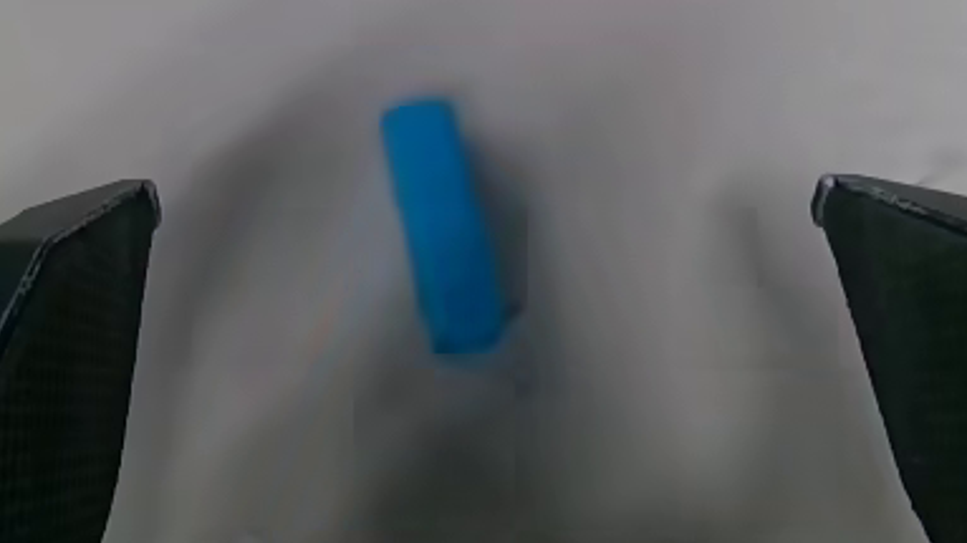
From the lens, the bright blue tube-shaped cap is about 0.13 m away.
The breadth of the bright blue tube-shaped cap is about 0.01 m.
